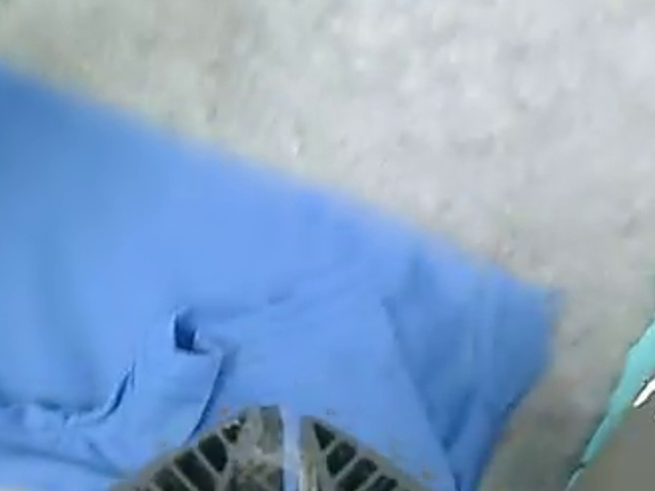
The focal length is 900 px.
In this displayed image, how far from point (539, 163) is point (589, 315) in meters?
0.07

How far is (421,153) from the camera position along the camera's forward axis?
0.39 m

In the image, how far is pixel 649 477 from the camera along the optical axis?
12.22 inches

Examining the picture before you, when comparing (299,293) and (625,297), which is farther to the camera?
(625,297)

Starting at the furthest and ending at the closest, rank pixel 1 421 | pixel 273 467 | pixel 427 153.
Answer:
pixel 427 153 → pixel 1 421 → pixel 273 467

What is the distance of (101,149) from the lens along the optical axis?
13.64 inches

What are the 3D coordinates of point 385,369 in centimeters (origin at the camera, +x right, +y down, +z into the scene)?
(2.1, 4.6, 32.9)

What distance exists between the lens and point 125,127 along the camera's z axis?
1.156ft

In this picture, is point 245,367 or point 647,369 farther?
point 647,369

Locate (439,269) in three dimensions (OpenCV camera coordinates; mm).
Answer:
(43, 9, 344)

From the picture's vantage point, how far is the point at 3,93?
344 mm

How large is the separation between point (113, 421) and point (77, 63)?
143 millimetres

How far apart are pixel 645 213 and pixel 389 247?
0.13 metres

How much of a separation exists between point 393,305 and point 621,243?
0.400ft

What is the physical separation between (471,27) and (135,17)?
5.82 inches

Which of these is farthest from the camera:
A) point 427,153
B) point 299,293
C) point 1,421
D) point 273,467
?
point 427,153

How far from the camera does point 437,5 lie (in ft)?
1.34

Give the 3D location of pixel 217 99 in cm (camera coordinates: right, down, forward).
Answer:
(-4.5, -5.9, 37.0)

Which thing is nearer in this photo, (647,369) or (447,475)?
(447,475)

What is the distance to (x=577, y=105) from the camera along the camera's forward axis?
0.41 meters

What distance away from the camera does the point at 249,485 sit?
0.392 feet

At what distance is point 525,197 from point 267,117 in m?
0.12

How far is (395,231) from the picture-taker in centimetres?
35.3
